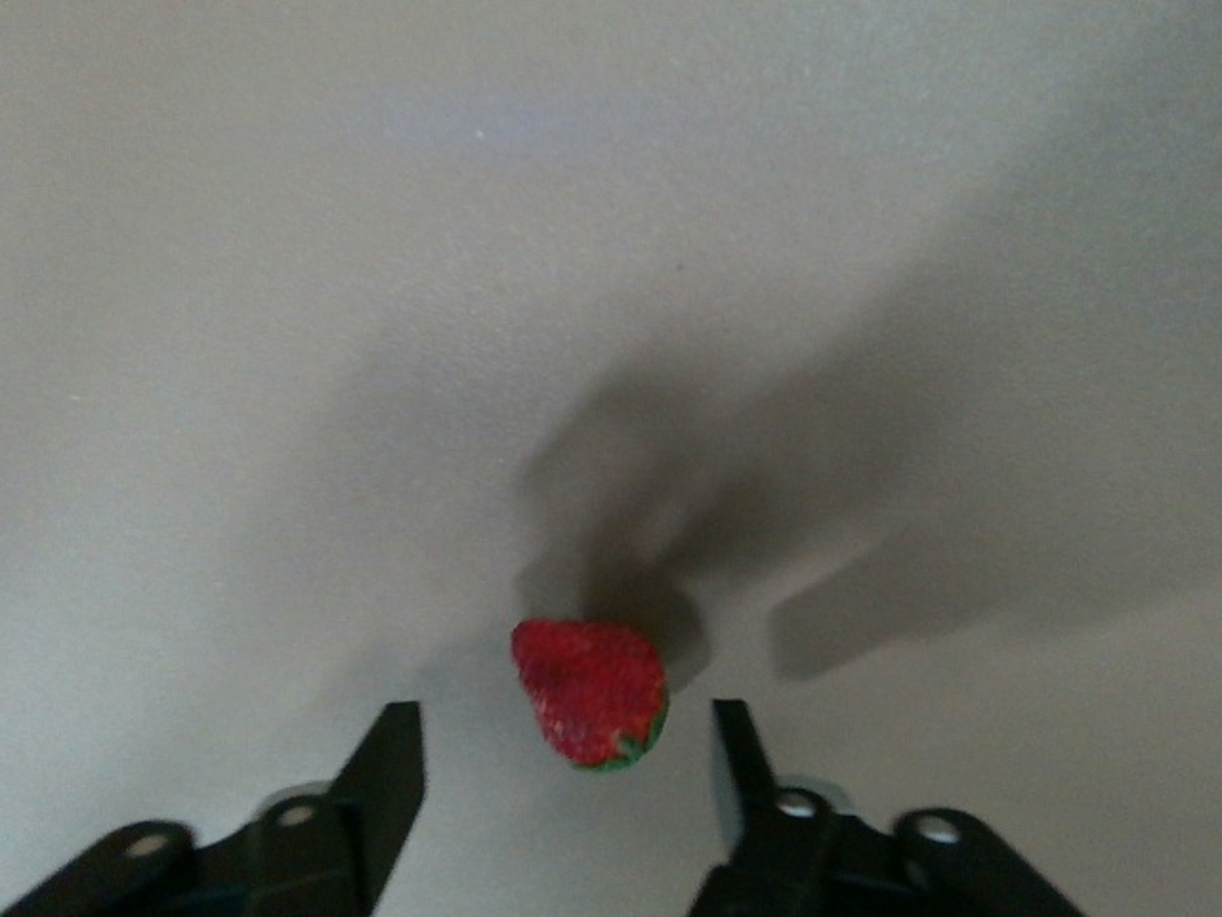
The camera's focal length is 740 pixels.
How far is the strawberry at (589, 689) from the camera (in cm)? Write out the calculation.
True size: about 3.0 cm
Edge pixels: (589, 621), (589, 768)
Size in pixels = 768 - 621 = 147 px
Distance from the camera = focal length * true size / size in pixels = 740 * 3.0 / 147 = 15.1 cm
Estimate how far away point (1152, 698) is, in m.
0.152
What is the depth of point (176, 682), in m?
0.205
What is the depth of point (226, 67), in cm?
13.8
